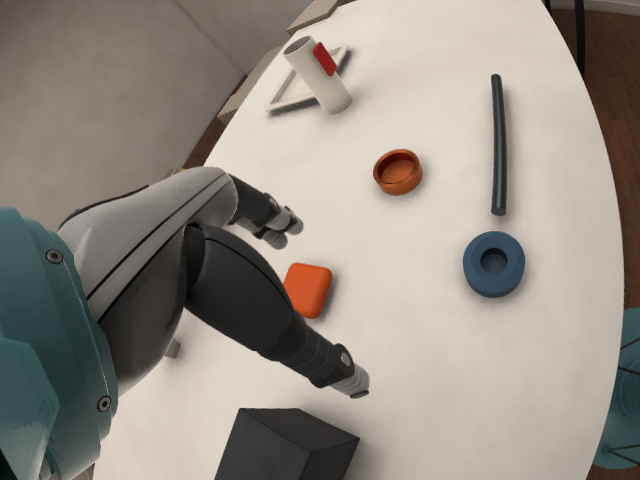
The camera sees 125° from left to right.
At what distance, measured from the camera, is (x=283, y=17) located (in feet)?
8.556

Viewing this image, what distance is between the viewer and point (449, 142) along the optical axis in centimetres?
33.4

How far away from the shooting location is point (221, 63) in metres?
3.329

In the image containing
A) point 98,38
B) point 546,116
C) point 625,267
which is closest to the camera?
point 546,116

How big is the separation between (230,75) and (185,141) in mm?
1203

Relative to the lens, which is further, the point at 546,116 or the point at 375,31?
the point at 375,31

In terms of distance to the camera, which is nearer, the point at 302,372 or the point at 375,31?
the point at 302,372

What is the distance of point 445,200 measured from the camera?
11.98 inches

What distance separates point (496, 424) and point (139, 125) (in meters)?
3.549

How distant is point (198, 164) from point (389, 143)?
9.678ft

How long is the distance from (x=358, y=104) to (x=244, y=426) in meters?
0.488

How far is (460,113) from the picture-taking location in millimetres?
344

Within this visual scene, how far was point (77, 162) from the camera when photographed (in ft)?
7.036

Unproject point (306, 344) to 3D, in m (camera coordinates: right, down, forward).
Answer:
(-0.005, 0.039, 0.106)

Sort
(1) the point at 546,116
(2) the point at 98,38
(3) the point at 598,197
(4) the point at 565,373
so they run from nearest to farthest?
(4) the point at 565,373 → (3) the point at 598,197 → (1) the point at 546,116 → (2) the point at 98,38

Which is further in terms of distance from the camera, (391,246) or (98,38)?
(98,38)

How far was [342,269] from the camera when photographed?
337 mm

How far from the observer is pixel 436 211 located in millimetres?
305

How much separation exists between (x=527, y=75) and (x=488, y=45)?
4.63 inches

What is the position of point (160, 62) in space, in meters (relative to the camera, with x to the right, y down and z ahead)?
(-1.880, -2.092, 2.657)

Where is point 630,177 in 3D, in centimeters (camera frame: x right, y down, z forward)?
(135.2, -27.2, 73.7)

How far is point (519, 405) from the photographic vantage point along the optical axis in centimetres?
17.8

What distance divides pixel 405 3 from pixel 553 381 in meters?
0.879
